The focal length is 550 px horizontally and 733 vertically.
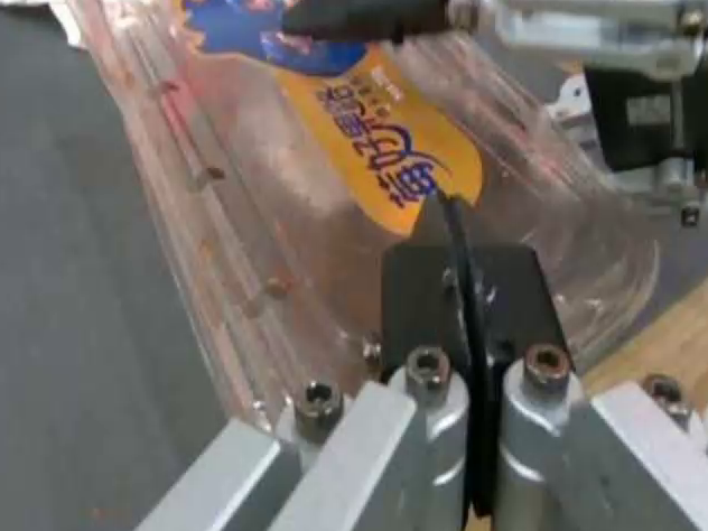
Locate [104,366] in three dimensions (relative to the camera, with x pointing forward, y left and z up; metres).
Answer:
(0.142, 0.062, -0.019)

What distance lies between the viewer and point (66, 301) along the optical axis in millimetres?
156

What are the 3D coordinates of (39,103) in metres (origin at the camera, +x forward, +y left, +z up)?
(0.228, 0.127, 0.049)

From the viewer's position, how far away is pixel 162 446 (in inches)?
5.04

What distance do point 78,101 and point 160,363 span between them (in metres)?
0.129

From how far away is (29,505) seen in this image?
0.390ft

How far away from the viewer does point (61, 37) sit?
10.64 inches

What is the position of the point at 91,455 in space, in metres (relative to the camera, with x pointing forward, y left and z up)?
(0.126, 0.058, -0.031)

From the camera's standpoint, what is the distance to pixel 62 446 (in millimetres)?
128

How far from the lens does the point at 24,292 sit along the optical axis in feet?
0.520

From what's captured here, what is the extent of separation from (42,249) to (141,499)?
81mm

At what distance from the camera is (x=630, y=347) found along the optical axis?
0.493 feet

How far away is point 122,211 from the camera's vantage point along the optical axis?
183 millimetres

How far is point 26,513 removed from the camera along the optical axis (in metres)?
0.118
